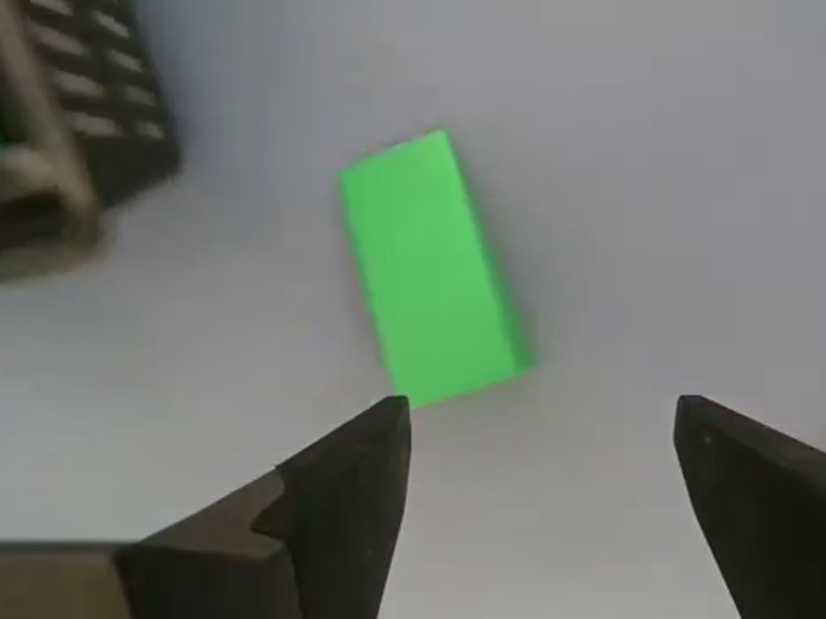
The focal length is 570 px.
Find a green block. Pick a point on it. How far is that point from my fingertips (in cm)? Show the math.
Where the fingertips would meet: at (539, 422), depth ≈ 11.0 cm
Green block: at (452, 343), depth ≈ 14.8 cm
Ahead = object depth - fingertip depth = 14.8 - 11.0 = 3.8 cm
Right of the fingertips ≈ -1.9 cm
Down from the fingertips ≈ -1.4 cm
Straight-line distance = √(ahead² + right² + down²) = √(3.8² + (-1.9)² + (-1.4)²) = 4.5 cm
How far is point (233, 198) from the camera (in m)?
0.16
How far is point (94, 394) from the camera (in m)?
0.18
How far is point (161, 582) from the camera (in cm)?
3.9
